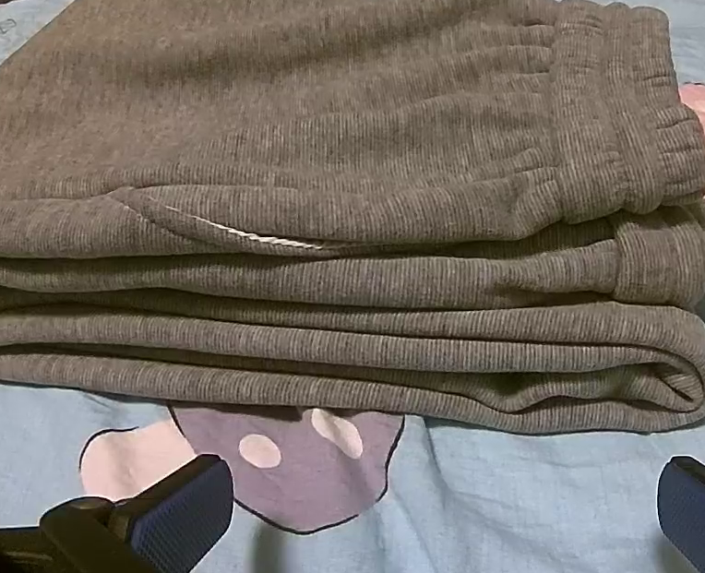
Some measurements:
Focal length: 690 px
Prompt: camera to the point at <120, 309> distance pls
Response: about 21.1 cm

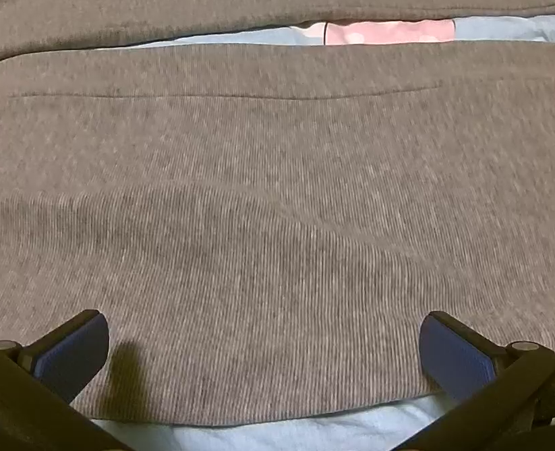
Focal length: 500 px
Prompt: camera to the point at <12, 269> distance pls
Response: about 15.6 cm

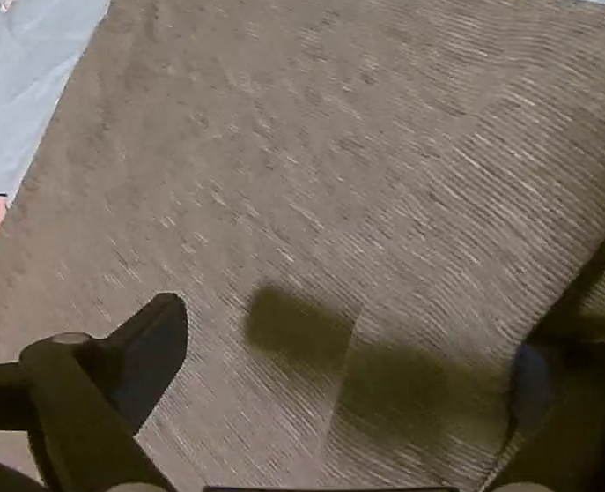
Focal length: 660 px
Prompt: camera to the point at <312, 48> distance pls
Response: about 20.2 cm

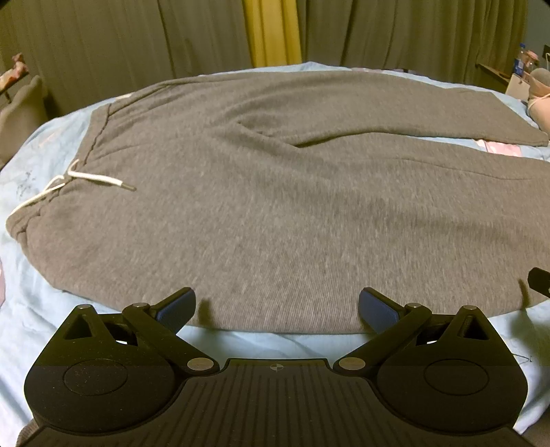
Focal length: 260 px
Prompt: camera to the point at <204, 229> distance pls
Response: about 21.8 cm

